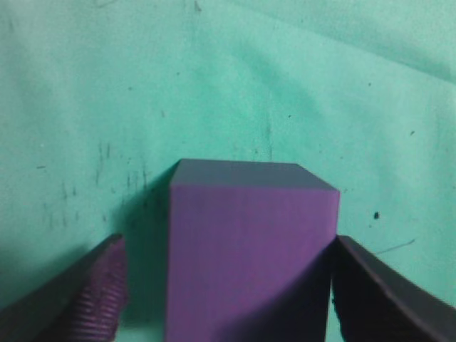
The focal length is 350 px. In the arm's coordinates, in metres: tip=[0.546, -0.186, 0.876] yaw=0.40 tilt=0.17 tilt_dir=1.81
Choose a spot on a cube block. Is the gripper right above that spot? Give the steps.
Cube block: pixel (251, 249)
Spot straight below the gripper: (226, 231)
Error right in the picture ~ 0.007 m
Error up in the picture ~ -0.004 m
Picture right, in the arm's axes = (cos(yaw), sin(yaw)) = (cos(0.40), sin(0.40)) = (0.921, 0.389)
Picture up, in the arm's axes = (-sin(yaw), cos(yaw)) = (-0.389, 0.921)
Move = error right * picture right + error up * picture up = 0.007 * (0.921, 0.389) + (-0.004) * (-0.389, 0.921) = (0.008, -0.001) m
New position = tip + move = (0.546, -0.186) + (0.008, -0.001) = (0.554, -0.187) m
Distance to move = sqrt(0.008**2 + (-0.001)**2) = 0.008 m
Lined up (within 0.02 m)? 0.008 < 0.02, so yes
